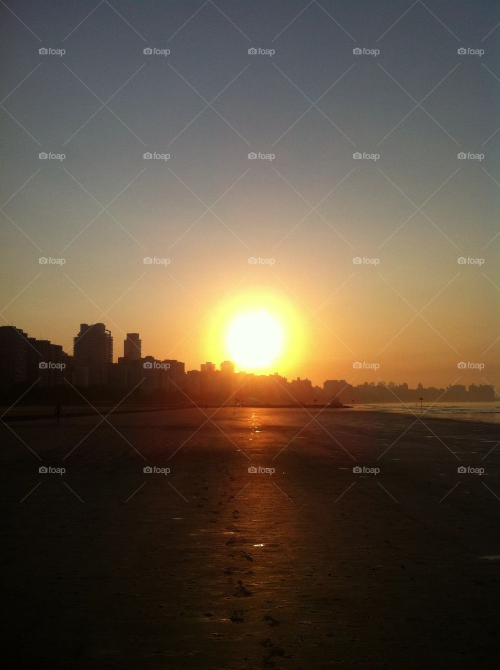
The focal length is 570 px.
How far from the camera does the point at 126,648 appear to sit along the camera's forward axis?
4.92m

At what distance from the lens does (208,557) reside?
25.2 ft

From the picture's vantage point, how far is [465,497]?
41.9 ft

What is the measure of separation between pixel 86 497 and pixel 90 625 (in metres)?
6.98

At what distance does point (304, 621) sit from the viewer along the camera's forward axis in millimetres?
5527

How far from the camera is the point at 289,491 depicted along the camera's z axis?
1345 cm

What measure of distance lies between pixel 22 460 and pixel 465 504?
45.0 feet

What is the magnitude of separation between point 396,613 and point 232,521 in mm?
4666

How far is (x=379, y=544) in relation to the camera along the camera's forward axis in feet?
27.9

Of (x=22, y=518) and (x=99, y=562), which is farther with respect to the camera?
(x=22, y=518)

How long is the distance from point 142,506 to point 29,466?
7.58 m

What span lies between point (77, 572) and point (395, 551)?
4346 mm

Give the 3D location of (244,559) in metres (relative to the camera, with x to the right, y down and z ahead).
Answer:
(-0.08, 3.02, 7.62)

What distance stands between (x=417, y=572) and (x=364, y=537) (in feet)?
6.00

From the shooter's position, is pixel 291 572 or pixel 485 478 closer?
pixel 291 572

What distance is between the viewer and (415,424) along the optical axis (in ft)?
164

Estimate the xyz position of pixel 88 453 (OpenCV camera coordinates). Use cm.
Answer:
(-606, 443, 2128)

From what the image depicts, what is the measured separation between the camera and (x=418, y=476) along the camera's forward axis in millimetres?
16078

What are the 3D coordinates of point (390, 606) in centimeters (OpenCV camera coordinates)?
(147, 284, 594)

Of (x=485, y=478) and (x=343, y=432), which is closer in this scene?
(x=485, y=478)

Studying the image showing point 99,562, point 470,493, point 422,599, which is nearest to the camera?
point 422,599

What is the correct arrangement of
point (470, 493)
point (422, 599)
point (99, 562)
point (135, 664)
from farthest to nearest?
point (470, 493)
point (99, 562)
point (422, 599)
point (135, 664)

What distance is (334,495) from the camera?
1281 cm
